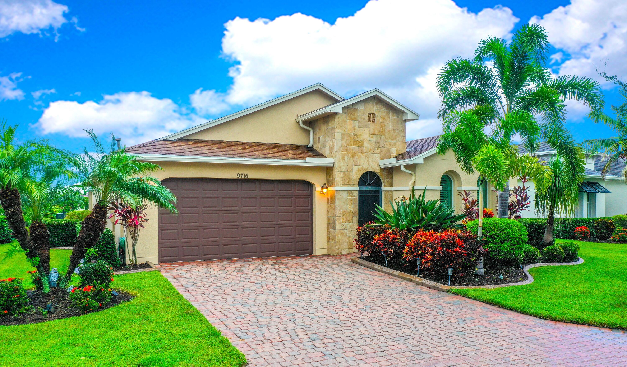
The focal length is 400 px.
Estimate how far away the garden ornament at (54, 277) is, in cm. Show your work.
Opposite edges: (53, 267), (53, 287)
Physical size ≈ 38.0 cm
Apparent size = 287 - 267 = 20 px
Depth = focal length × physical size / apparent size = 400 × 38.0 / 20 = 760.0 cm
